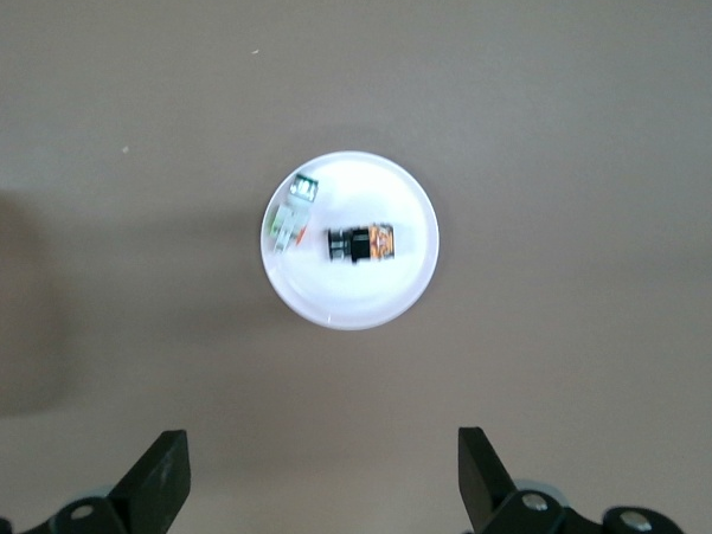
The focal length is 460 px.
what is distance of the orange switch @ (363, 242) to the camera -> Around 0.471 metres.
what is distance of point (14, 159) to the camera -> Around 0.477 metres.
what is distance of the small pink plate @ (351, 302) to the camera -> Around 0.505 metres.
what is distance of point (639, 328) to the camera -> Around 0.519 metres.
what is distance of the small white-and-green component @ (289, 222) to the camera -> Around 0.455 metres.
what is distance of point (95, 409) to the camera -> Around 0.532 metres.
